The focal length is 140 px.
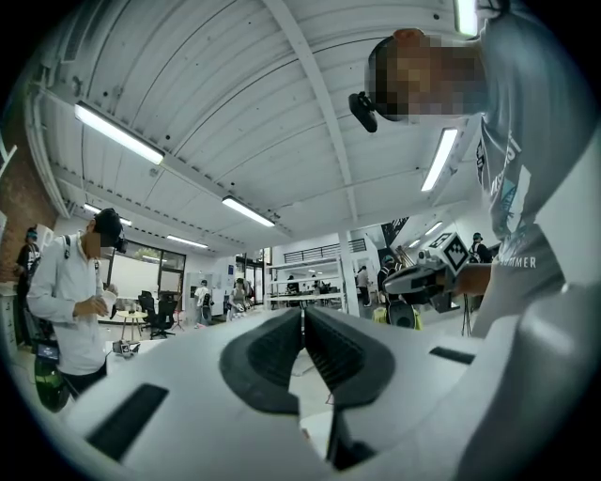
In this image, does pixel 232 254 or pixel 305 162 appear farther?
pixel 232 254

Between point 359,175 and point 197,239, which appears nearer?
point 359,175

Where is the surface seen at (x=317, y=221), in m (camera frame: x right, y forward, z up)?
(0.420, 3.494, 0.481)

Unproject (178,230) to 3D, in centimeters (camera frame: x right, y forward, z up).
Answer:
(-300.7, 287.6, 24.5)

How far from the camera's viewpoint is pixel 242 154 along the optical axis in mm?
1515

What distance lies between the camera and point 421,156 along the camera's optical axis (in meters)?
1.56

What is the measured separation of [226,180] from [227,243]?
263.0cm

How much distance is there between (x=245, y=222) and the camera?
318.9 cm

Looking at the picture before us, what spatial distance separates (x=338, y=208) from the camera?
2.96 meters

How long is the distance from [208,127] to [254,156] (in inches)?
24.84

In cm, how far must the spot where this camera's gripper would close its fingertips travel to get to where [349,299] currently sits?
324.6

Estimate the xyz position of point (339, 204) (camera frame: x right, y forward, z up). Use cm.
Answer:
(78.9, 281.4, 74.5)

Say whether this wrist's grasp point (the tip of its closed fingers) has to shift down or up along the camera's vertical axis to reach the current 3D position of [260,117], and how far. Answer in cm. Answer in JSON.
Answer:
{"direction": "up", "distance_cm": 127.1}

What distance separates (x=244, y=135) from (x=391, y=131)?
5.523ft

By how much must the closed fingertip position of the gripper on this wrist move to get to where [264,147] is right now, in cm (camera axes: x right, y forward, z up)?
(-43.9, 136.9, 114.8)

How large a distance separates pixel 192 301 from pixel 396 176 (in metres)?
6.15

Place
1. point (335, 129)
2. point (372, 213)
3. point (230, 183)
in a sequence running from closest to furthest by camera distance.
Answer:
1. point (335, 129)
2. point (230, 183)
3. point (372, 213)

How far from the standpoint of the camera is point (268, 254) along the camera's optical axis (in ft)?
16.58

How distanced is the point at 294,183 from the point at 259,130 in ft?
3.23

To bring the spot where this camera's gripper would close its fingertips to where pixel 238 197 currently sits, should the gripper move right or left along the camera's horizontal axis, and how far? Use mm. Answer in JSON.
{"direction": "left", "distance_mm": 1081}

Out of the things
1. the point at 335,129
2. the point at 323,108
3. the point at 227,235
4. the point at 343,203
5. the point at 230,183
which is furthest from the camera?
the point at 227,235

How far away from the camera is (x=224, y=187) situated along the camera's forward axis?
2.01 meters

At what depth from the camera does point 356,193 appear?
2466 mm

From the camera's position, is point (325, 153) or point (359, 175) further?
point (359, 175)

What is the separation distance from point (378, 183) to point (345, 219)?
1.36m

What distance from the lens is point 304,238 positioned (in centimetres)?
382.8

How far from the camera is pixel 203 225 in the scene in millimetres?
3103
